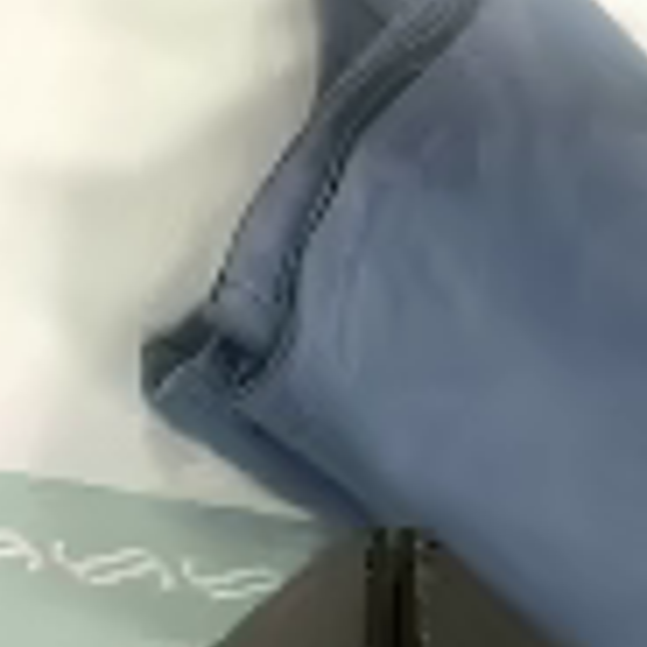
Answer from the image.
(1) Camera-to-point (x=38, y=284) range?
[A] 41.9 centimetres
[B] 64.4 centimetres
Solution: [A]
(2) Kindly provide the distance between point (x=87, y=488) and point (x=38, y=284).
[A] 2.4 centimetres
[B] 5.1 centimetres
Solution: [B]
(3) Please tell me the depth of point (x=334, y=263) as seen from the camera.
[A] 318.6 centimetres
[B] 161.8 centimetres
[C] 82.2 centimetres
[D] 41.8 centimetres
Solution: [D]
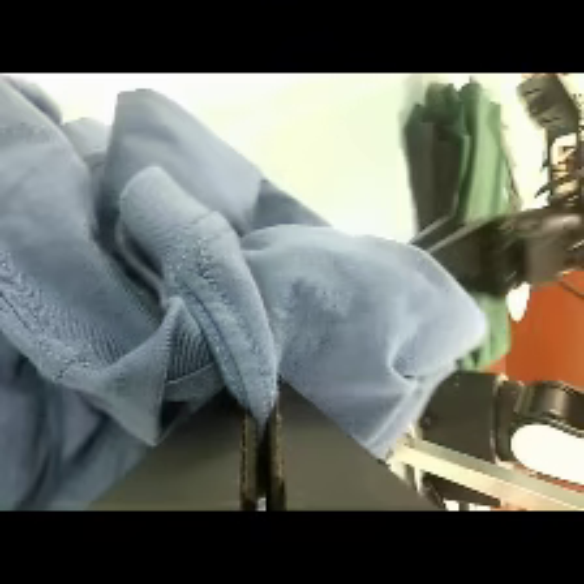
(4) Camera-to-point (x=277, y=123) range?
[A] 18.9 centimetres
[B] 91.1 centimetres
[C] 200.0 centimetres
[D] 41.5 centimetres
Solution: [D]
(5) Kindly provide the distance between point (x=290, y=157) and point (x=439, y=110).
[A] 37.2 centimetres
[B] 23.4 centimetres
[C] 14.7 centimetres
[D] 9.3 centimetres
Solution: [A]
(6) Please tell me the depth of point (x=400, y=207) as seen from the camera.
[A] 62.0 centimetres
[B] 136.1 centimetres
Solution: [A]
